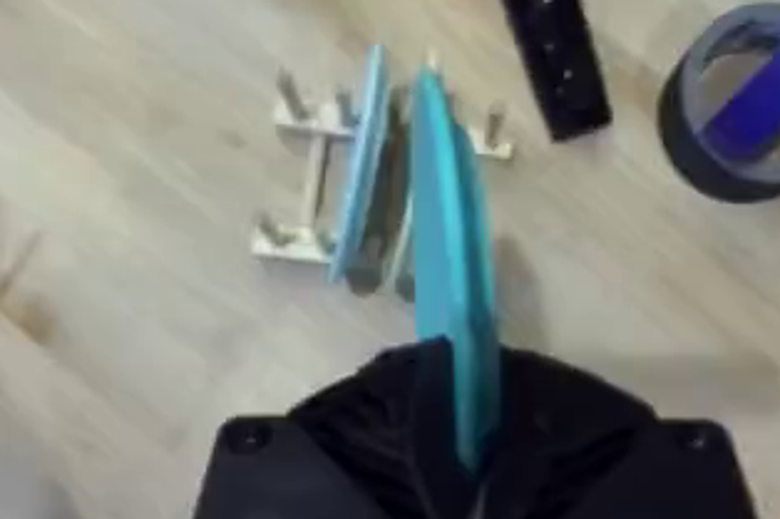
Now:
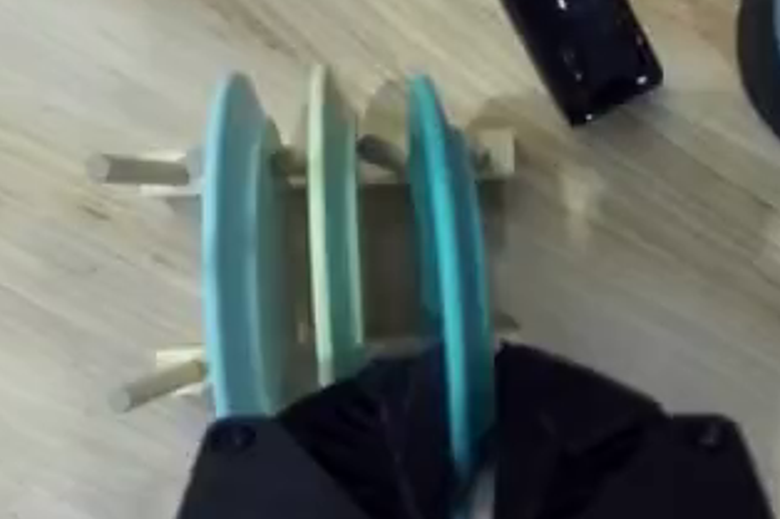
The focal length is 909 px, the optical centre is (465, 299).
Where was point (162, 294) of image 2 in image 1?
[271, 198]
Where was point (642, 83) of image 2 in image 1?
[598, 121]
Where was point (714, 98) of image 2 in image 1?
[639, 141]
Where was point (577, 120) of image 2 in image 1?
[555, 140]
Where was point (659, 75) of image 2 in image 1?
[610, 118]
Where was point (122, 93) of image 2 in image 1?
[271, 71]
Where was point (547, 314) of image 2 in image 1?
[520, 255]
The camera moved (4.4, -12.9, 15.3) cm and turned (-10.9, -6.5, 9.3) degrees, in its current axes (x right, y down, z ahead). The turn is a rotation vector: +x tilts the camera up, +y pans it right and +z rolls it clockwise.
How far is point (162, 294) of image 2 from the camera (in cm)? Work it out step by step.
Same point in image 1: (271, 198)
Lens distortion: small
Without the rotation = (271, 198) rotated by (10.9, 6.5, -9.3) degrees = (343, 47)
Shift in y = 47 - 294 = -247 px
Pixels from centre = 47 - 299 = -252 px
Depth = (focal length * move down - pixels from centre * move ahead) / shift = (909 * (-12.9) - (-252) * 15.3) / (-247) = (-11726.1 - (-3855.6)) / (-247) = -7870.5 / (-247) = 31.9 cm
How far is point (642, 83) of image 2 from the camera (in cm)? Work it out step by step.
Same point in image 1: (598, 121)
Lens distortion: small
Without the rotation = (598, 121) rotated by (10.9, 6.5, -9.3) degrees = (669, -104)
Shift in y = -104 - 83 = -187 px
Pixels from centre = -104 - 299 = -403 px
Depth = (focal length * move down - pixels from centre * move ahead) / shift = (909 * (-12.9) - (-403) * 15.3) / (-187) = (-11726.1 - (-6165.9)) / (-187) = -5560.2 / (-187) = 29.7 cm
